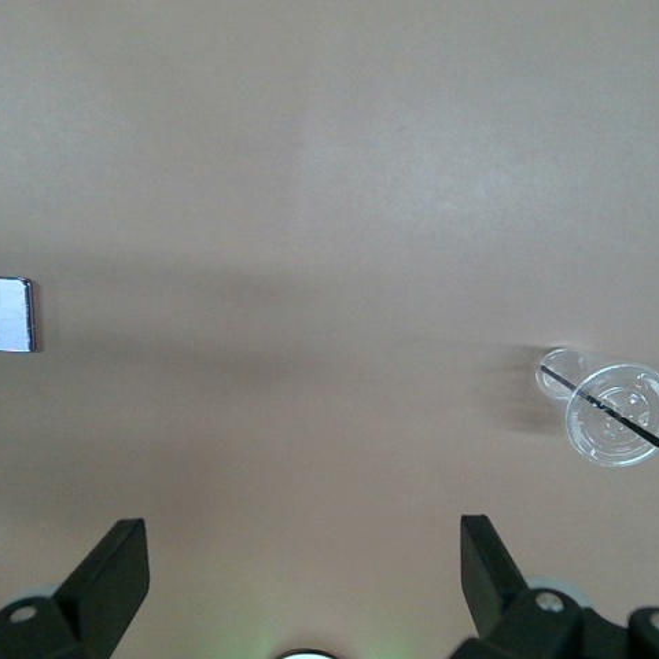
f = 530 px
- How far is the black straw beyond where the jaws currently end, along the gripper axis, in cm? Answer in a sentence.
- Measured along the approach axis, the fingertips are short of the black straw by 34.5 cm.
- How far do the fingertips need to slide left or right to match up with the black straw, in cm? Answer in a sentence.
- For the fingers to line up with the black straw, the hand should shift 26.1 cm right.
